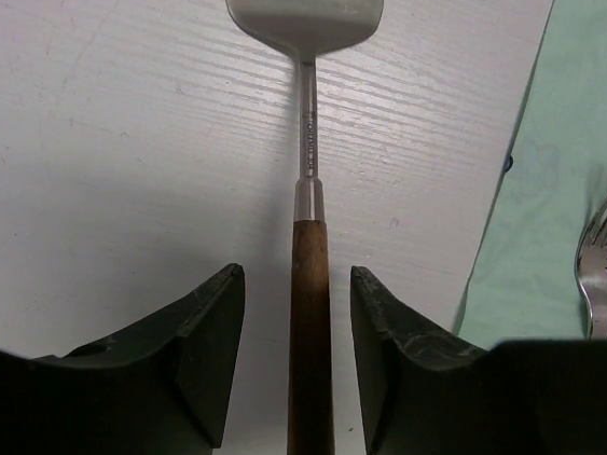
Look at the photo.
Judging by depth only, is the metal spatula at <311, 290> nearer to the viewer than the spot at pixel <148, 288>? yes
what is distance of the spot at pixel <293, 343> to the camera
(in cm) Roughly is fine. 13 cm from the camera.
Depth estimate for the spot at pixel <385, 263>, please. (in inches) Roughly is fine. It's roughly 7 in from the lens.
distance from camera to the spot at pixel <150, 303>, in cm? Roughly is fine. About 17 cm from the camera.
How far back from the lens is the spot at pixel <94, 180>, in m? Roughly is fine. The camera is 0.16 m from the spot at pixel <94, 180>.
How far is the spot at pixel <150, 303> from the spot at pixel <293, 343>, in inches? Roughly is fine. Best guess: 3 in.
